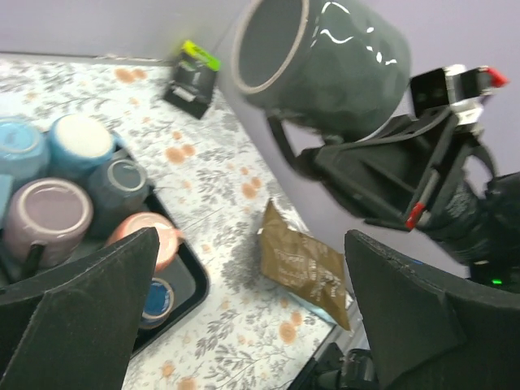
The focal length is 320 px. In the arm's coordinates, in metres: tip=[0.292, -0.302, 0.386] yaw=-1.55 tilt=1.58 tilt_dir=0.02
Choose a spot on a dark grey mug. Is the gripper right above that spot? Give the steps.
Dark grey mug: at (322, 64)
Going straight down, the gripper lands at: (64, 369)
Gap right in the picture ≈ 0.004 m
Gap up in the picture ≈ 0.081 m
Picture right, in the arm's axes = (cos(yaw), sin(yaw)) = (cos(-1.55), sin(-1.55)) = (0.021, -1.000)
Picture up, in the arm's axes = (-sin(yaw), cos(yaw)) = (1.000, 0.021)
Move = gap right · picture right + gap up · picture up = 0.004 · (0.021, -1.000) + 0.081 · (1.000, 0.021) = (0.081, -0.002) m
Target = tip + move = (0.292, -0.302) + (0.081, -0.002) = (0.373, -0.304) m
Length of the move = √(0.081² + (-0.002)²) = 0.081 m
Lined up (within 0.02 m)? 0.081 ≥ 0.02, so no
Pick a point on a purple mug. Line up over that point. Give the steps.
Purple mug: at (49, 214)
Going straight down, the gripper lands at: (64, 369)
Gap right in the picture ≈ -0.085 m
Gap up in the picture ≈ 0.134 m
Picture right, in the arm's axes = (cos(yaw), sin(yaw)) = (cos(-1.55), sin(-1.55)) = (0.021, -1.000)
Picture up, in the arm's axes = (-sin(yaw), cos(yaw)) = (1.000, 0.021)
Move = gap right · picture right + gap up · picture up = -0.085 · (0.021, -1.000) + 0.134 · (1.000, 0.021) = (0.132, 0.088) m
Target = tip + move = (0.292, -0.302) + (0.132, 0.088) = (0.424, -0.214) m
Length of the move = √(0.132² + 0.088²) = 0.159 m
Lined up already (within 0.02 m)? 0.159 ≥ 0.02, so no
